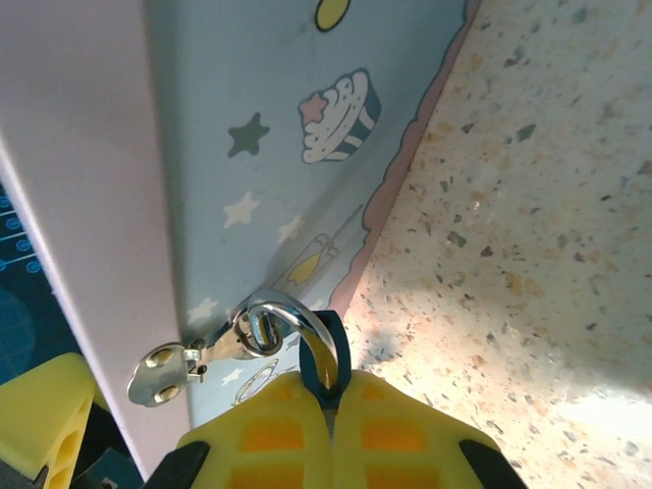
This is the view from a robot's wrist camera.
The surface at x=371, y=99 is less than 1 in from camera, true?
No.
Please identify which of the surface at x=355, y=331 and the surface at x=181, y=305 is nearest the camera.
The surface at x=181, y=305.
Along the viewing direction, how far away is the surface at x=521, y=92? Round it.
3 in.
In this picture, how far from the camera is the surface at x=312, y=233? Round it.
3 in.
